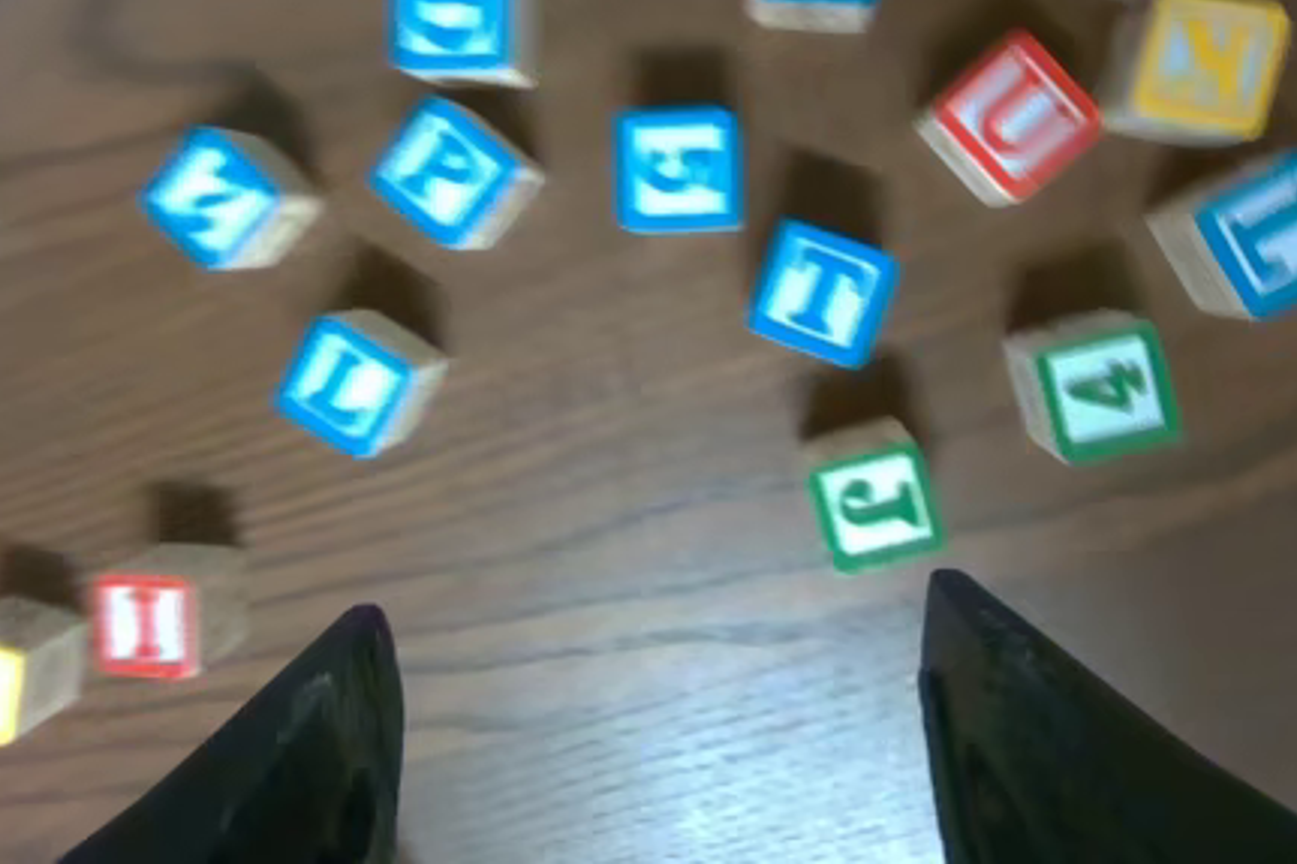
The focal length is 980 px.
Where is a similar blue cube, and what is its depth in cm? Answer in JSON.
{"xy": [817, 311], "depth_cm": 24.8}
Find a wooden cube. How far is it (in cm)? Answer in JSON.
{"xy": [1, 669], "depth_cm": 28.8}
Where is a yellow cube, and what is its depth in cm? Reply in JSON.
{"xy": [1187, 91], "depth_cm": 23.3}
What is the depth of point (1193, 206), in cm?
24.4
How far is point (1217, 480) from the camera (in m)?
0.268
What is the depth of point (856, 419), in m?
0.280
